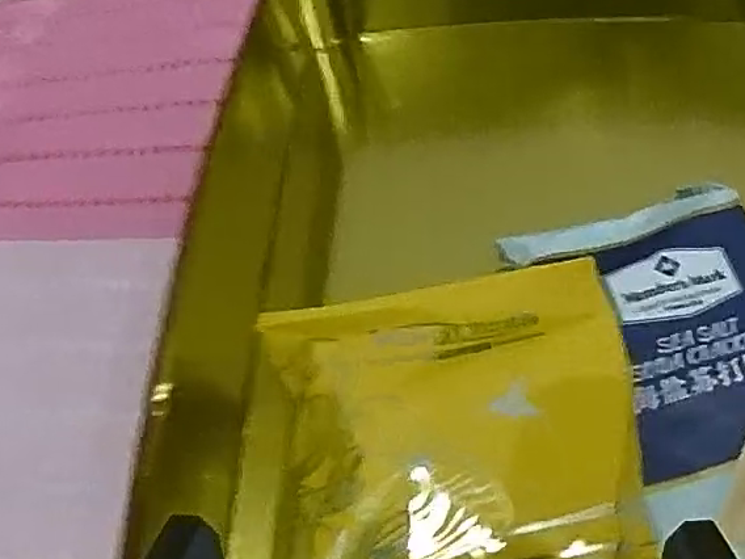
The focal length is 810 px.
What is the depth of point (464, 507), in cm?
13.1
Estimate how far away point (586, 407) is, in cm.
14.0
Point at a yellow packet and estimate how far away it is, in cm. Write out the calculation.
Location: (467, 545)
Opposite edges: (279, 556), (636, 494)
Size in pixels = √((636 − 279)² + (556 − 494)²) = 362 px
Actual size ≈ 6.2 cm
Depth = focal length × actual size / size in pixels = 810 × 6.2 / 362 = 13.9 cm
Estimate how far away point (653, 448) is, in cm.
15.1
